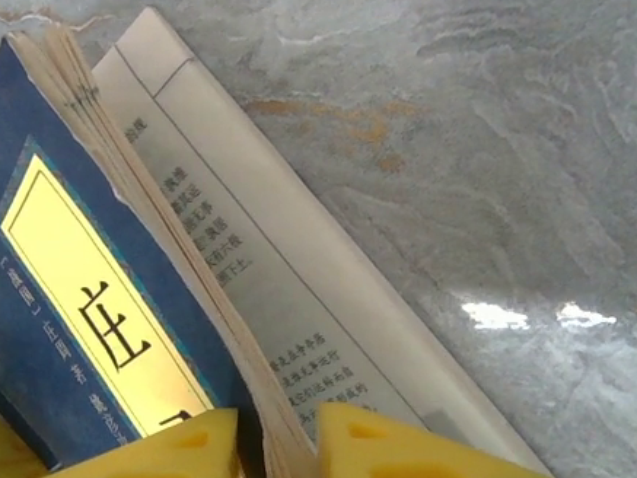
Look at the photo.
Prompt: Depth to pixel (343,334), please. Measure in millimeters. Use a full sentence.
Response: From where the picture was taken, pixel (343,334) is about 130 mm away.

Prompt: Which one is less deep in the scene, pixel (283,131) or pixel (35,150)? Use a full sentence.
Response: For pixel (283,131) versus pixel (35,150), closer to the camera is pixel (35,150).

Prompt: whether pixel (583,219) is farther from the viewer than pixel (404,416)
Write 1 for yes and 0 for no.
Response: 0

Prompt: In this photo, does pixel (163,263) lie less than 70 mm from the point the shot was taken from? Write 1 for yes and 0 for no.
Response: 0

Prompt: How far from pixel (404,416) is pixel (163,263) in millimeters? Use a full sentence.
Response: The Euclidean distance from pixel (163,263) to pixel (404,416) measures 71 mm.

